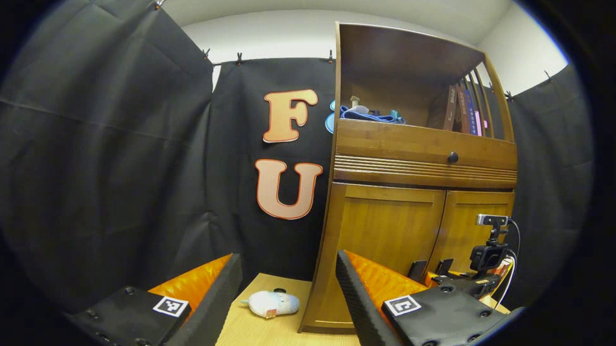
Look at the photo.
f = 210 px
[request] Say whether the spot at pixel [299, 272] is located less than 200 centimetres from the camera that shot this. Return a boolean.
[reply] True
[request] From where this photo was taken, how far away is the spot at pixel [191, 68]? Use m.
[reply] ~0.801 metres.
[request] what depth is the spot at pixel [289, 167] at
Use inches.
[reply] ~37.6 inches.
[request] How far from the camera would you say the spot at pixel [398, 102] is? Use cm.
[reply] ~82.2 centimetres.
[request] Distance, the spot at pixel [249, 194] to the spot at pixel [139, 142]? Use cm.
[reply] ~60.5 centimetres.
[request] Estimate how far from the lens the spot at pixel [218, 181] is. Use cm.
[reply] ~95.9 centimetres.
